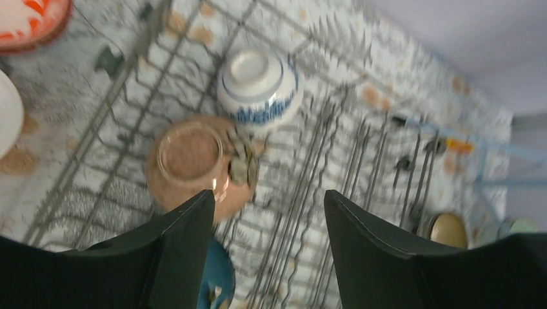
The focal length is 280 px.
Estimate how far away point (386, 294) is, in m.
0.07
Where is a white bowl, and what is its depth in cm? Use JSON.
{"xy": [258, 82], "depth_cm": 31.3}
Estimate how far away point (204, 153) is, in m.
0.28
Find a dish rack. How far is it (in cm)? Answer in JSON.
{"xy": [337, 150], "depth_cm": 47.6}
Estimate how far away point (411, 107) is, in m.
0.58
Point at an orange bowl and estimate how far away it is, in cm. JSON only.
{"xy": [33, 18], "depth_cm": 28.0}
